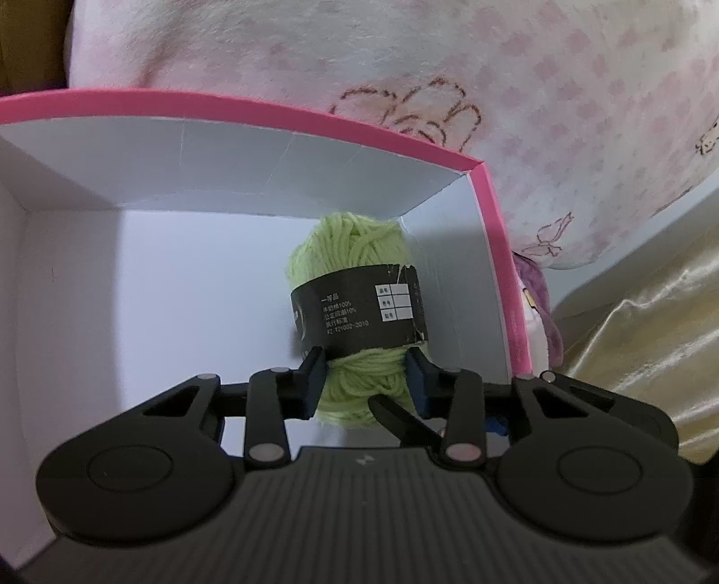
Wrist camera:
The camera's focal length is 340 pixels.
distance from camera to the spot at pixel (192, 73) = 4 in
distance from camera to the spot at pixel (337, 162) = 6 in
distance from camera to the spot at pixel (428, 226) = 9 in
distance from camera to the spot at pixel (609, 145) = 7 in
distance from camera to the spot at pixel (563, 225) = 11 in
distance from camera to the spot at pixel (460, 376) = 4 in
